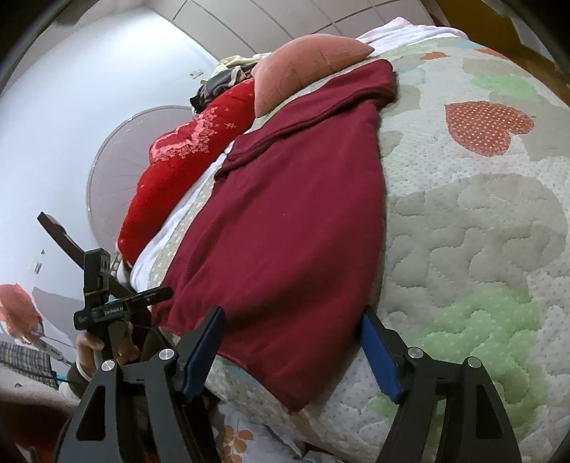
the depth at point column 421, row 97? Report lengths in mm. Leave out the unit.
171

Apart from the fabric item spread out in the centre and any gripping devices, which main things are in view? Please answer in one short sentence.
A bed with a patterned quilted cover, a cushion, a patterned pillow, some bunched cloth and a person's hand are in view.

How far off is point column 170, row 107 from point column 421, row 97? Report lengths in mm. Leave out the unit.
1942

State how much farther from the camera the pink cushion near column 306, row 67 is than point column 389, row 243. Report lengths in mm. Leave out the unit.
333

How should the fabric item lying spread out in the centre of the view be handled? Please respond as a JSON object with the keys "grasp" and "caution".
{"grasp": "Pinch a single edge or corner of the fabric gently between the fingertips.", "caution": "Avoid catching the covering beneath it, and lift slowly to prevent bunching."}

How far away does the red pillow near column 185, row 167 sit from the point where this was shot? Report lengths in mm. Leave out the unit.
612

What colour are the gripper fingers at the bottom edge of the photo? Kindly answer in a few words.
Black or very dark grey.

